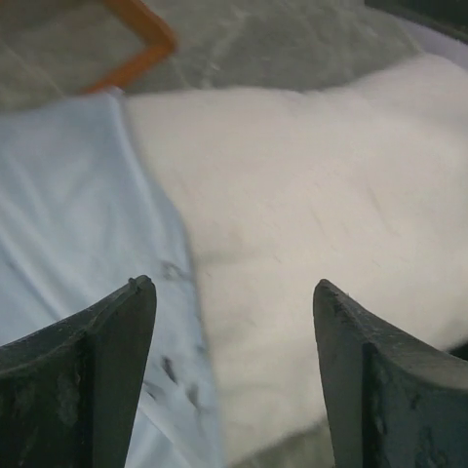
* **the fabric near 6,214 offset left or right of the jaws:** 13.1 cm to the left
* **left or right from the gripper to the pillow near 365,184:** right
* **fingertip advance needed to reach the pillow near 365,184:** 14.3 cm
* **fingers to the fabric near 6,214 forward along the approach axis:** 7.5 cm
